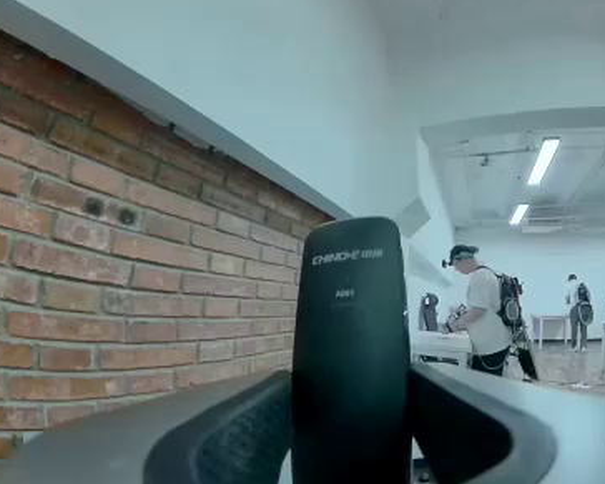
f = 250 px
camera to the handset at (351,393) distance pls
3.7 inches
Distance of the handset at (351,393) relative to the point at (281,300)?
30.7 inches
As seen in the photo, which lies farther from the camera: the point at (427,17) or the point at (326,335)?
the point at (427,17)
Given the point at (441,413) and the point at (281,300), return the one closer to the camera.
the point at (441,413)
Distance of the point at (560,361) from camera < 60 inches? Return a boolean.
false
What is the true 3D distance from the point at (384,428) to the point at (427,17)?
98.1 inches
Estimate the real-world distance between the point at (326,335) and the point at (560,361).
231.7 inches
